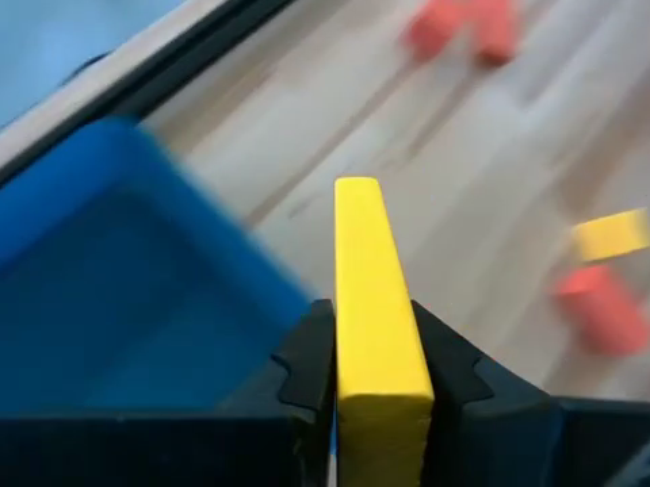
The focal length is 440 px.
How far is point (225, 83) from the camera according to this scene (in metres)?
0.292

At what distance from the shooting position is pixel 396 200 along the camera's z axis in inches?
12.20

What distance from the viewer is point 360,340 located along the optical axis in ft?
0.251

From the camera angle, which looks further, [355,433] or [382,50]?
[382,50]

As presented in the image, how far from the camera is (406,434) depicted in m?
0.068

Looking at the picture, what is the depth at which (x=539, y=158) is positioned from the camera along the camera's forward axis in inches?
13.86

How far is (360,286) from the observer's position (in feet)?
0.301

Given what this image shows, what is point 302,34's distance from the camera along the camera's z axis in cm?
31.5

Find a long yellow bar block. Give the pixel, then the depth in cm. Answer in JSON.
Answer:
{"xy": [371, 305], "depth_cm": 8.6}

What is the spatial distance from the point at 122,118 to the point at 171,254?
86 mm

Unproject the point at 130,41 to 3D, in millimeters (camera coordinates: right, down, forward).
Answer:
(-118, -123, 266)

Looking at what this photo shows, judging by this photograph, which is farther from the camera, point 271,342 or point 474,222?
point 474,222

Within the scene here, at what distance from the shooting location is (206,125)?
28.3cm

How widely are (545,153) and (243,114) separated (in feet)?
0.793

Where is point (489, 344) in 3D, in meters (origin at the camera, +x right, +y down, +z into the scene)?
(0.116, 0.071, 0.309)

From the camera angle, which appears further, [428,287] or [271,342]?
[428,287]

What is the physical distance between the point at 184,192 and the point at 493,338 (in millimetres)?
230

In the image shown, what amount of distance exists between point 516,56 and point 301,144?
0.685 feet
